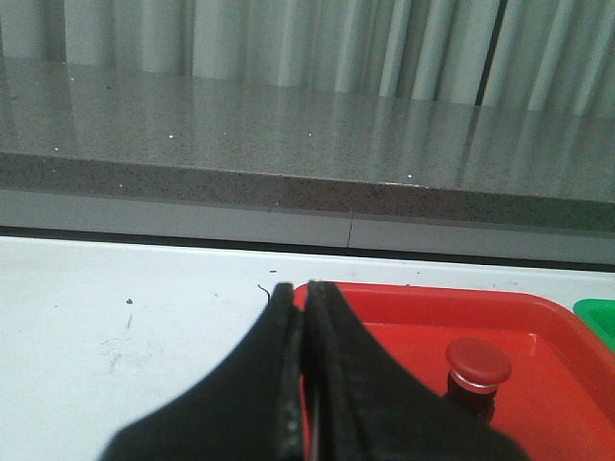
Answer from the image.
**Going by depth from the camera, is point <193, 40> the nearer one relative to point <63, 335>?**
no

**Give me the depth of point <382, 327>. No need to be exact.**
Estimated at 0.43 m.

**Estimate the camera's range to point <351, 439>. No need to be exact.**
0.06 m, roughly.

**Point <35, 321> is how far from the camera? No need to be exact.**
0.40 m or so.

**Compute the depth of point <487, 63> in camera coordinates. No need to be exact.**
Around 1.14 m.

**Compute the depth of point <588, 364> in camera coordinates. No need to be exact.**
0.38 m or so.

